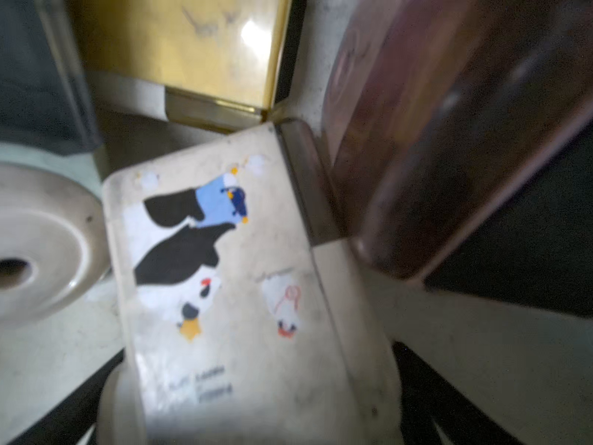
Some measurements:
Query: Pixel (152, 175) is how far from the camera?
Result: 6.5 cm
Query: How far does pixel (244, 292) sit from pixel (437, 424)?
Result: 6.5 cm
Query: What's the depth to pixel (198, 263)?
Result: 6.2 cm
